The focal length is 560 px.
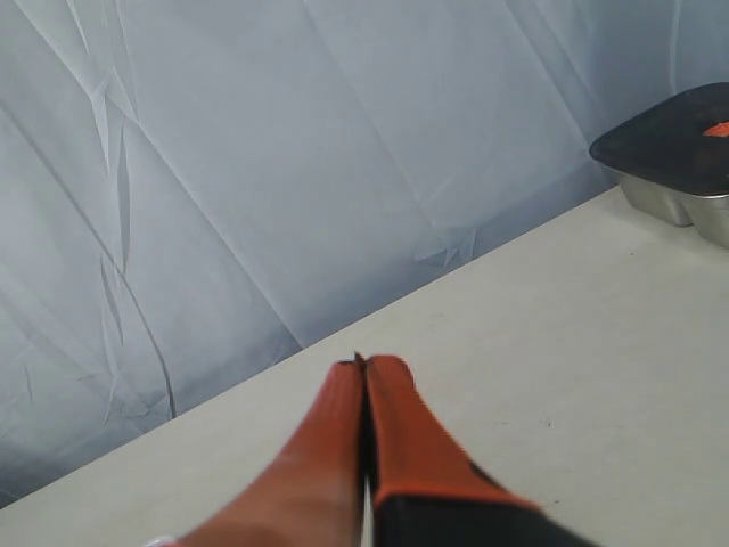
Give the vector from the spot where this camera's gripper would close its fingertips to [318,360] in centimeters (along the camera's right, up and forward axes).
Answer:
(-5.6, -10.0, 56.7)

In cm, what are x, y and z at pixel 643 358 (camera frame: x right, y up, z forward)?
(20.6, -7.9, 41.6)

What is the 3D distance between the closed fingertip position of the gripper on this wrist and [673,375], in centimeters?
34.5

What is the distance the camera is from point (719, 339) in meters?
0.394

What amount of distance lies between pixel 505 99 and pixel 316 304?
0.356m

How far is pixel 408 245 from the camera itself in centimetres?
73.5

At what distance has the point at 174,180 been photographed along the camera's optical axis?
2.240 ft

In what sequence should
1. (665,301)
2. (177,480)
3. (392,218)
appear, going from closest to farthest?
(665,301), (177,480), (392,218)

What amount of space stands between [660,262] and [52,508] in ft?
2.517

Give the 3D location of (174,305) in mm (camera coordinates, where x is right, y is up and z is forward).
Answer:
(-252, -73, 755)

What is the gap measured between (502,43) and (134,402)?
689 mm

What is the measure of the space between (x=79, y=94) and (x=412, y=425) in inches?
26.42

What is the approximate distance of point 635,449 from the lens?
0.355 metres

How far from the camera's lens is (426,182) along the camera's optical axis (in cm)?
70.1

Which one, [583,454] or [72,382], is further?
[72,382]

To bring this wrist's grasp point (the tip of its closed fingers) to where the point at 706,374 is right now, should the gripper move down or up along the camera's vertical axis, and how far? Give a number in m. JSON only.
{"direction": "down", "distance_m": 0.048}

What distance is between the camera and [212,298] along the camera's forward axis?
0.752 meters

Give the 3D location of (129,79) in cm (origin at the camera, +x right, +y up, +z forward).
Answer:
(-26.1, 19.2, 63.4)

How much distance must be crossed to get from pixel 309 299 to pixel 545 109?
382mm

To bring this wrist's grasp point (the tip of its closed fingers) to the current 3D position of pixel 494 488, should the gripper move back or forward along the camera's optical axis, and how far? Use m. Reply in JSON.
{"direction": "back", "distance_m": 0.048}

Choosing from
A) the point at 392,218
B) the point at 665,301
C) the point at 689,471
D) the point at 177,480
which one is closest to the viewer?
the point at 689,471

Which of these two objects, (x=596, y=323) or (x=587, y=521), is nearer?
(x=587, y=521)

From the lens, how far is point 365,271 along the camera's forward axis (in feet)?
2.452

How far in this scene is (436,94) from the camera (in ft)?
2.151

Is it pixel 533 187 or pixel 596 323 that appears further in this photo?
pixel 533 187

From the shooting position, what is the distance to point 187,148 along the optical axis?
667 mm

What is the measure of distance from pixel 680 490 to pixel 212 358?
0.613m
